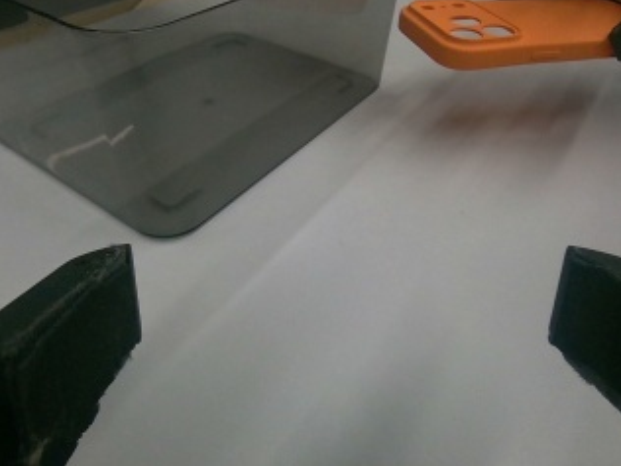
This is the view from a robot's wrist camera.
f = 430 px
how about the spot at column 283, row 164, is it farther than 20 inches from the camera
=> Nope
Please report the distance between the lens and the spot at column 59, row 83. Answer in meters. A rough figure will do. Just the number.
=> 0.16
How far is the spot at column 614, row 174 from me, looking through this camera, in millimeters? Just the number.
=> 272
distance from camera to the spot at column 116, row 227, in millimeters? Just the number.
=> 213
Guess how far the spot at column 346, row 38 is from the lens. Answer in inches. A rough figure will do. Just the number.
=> 10
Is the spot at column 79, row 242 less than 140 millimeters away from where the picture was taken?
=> Nope
